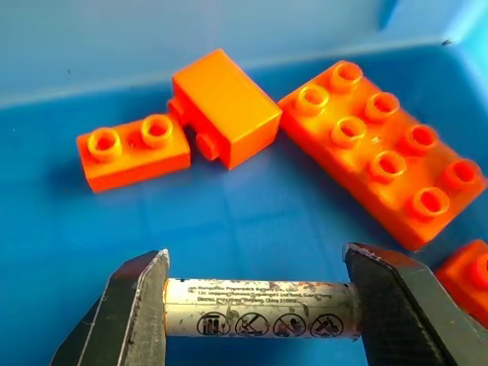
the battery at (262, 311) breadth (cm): 1.3
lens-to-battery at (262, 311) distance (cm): 9.1
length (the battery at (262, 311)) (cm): 4.6
